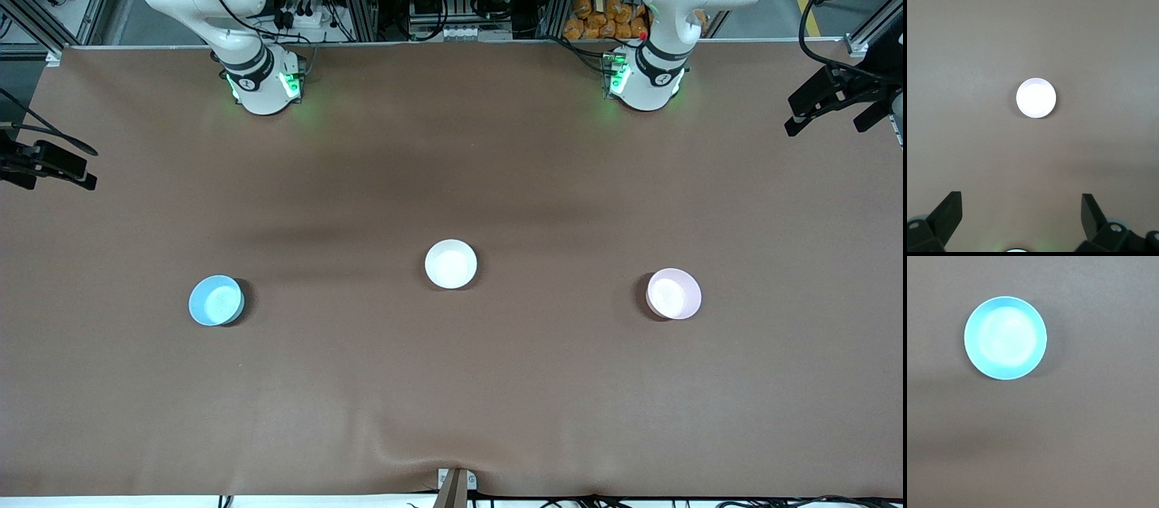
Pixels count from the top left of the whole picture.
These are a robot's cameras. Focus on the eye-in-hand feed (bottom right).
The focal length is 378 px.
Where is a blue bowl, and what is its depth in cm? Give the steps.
Location: (1005, 338)
Edges: (1005, 296), (1005, 380)
Apparent size = 380 − 296 = 84 px
Actual size ≈ 12.4 cm
Depth = focal length × actual size / apparent size = 378 × 12.4 / 84 = 55.8 cm
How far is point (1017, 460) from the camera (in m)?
0.630
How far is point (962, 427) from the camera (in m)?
0.623
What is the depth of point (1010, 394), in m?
0.607
